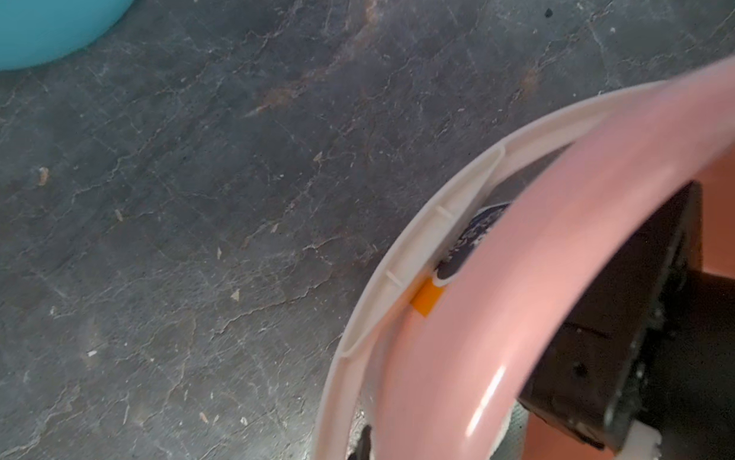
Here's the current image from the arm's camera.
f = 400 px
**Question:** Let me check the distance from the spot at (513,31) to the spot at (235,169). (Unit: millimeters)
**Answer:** 200 millimeters

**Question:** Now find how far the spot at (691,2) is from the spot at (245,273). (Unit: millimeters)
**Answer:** 372 millimeters

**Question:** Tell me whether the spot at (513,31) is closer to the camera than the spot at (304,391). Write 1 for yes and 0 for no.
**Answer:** 0

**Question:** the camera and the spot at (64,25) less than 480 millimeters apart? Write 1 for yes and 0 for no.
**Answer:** 1

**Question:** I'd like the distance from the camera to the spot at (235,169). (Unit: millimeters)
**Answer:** 238 millimeters

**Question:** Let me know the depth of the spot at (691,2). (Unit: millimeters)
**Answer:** 295 millimeters

